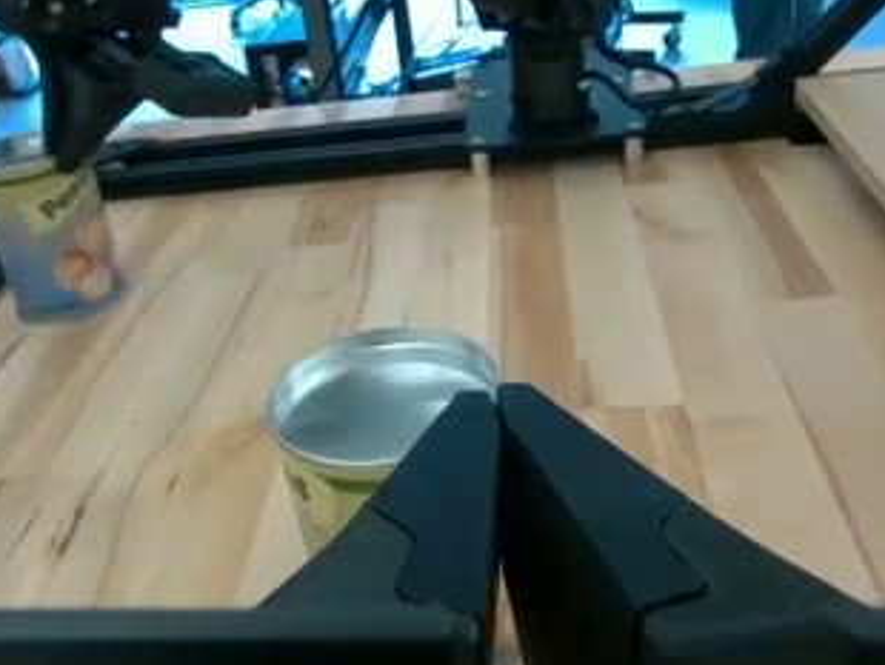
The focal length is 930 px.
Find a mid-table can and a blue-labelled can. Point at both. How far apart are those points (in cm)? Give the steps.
Mid-table can: pixel (366, 395), depth ≈ 26.8 cm
Blue-labelled can: pixel (41, 204), depth ≈ 51.2 cm
Gap in the image plane ≈ 20.3 cm
Depth gap = 51.2 - 26.8 = 24.4 cm
Total distance = √(gap in the image plane² + depth gap²) = √(20.3² + 24.4²) = 31.7 cm
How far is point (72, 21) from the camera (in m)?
0.438
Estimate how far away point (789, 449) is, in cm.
36.3
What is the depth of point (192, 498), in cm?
38.5
